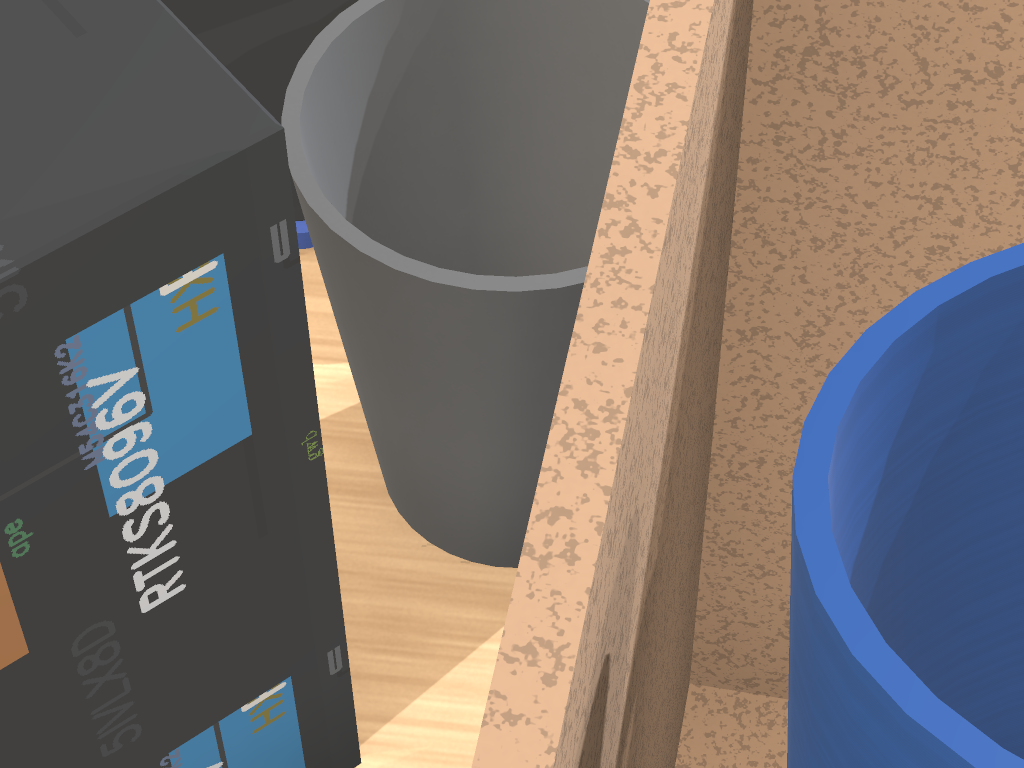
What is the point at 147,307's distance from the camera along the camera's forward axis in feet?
1.00

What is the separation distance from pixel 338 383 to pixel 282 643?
106mm

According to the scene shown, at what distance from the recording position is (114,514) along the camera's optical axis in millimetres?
331

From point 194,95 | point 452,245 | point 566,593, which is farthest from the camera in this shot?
point 452,245

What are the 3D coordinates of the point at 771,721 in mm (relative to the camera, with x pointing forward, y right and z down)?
(430, 46, 60)

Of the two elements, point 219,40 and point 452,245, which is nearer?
point 452,245

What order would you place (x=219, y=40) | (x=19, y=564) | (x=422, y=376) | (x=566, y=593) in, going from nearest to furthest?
(x=566, y=593), (x=19, y=564), (x=422, y=376), (x=219, y=40)

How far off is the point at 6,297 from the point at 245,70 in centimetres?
24.2

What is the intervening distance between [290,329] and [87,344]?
1.35 inches

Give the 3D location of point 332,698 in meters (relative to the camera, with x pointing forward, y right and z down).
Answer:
(0.405, -0.030, 0.053)

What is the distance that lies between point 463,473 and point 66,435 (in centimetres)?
12.3

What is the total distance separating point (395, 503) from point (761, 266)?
0.14 meters

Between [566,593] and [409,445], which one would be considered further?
[409,445]

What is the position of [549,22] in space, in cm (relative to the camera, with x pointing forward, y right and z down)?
(42.4, 0.7, -6.3)

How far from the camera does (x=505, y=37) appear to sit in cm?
42.7

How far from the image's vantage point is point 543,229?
18.04 inches

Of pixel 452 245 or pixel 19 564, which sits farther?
pixel 452 245

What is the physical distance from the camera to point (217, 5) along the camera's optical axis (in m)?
0.54

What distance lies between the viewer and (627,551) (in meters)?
0.23

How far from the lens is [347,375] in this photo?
1.582 feet

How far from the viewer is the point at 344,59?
1.348ft

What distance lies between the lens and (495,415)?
0.41m
